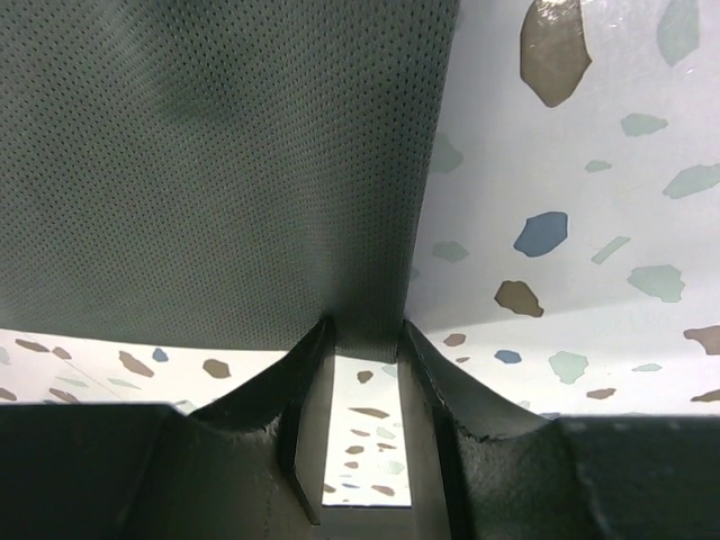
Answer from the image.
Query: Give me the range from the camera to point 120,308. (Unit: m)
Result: 0.156 m
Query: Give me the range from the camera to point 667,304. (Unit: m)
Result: 0.126 m
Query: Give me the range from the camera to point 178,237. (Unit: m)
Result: 0.127 m
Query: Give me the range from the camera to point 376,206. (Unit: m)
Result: 0.108 m
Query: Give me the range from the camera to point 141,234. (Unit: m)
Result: 0.128 m
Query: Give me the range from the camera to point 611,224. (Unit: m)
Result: 0.108 m
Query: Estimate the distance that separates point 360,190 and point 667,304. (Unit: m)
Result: 0.095 m
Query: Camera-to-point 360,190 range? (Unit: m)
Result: 0.105 m
